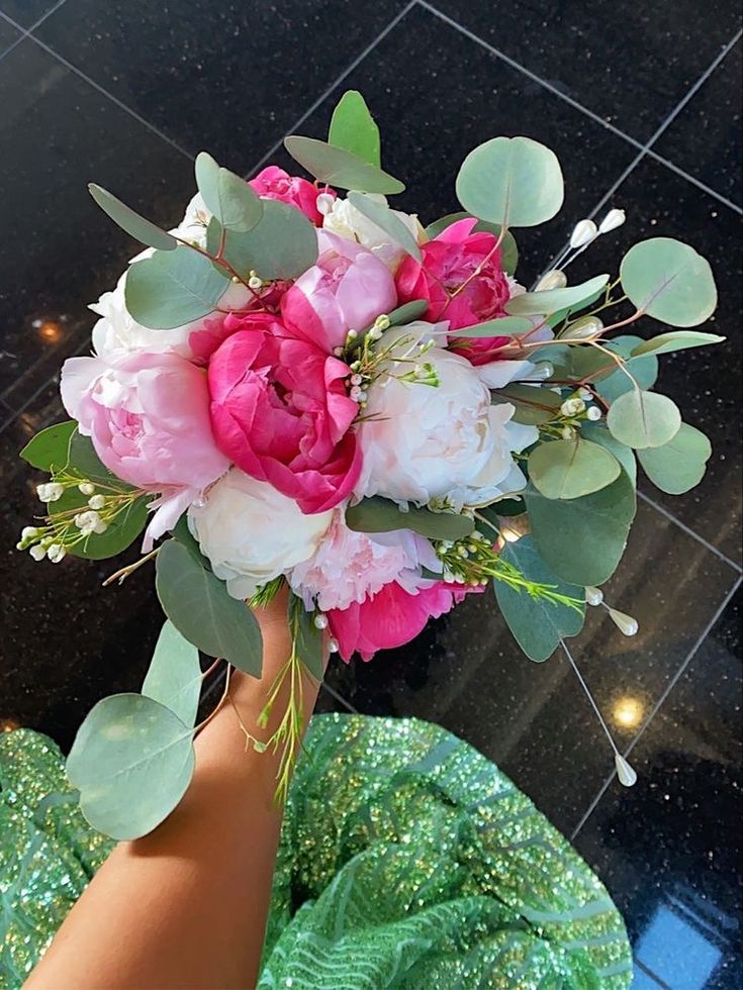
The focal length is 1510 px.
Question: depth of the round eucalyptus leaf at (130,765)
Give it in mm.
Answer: Estimated at 761 mm.

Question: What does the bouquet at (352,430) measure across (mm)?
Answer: Best guess: 365 mm.

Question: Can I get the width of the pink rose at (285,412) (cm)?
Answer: Somewhere near 6.8 cm.

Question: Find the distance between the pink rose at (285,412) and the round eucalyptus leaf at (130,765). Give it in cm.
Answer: About 20.3 cm.

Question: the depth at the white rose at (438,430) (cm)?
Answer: It's roughly 69.6 cm from the lens.

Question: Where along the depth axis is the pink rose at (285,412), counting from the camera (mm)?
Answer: Close to 694 mm.

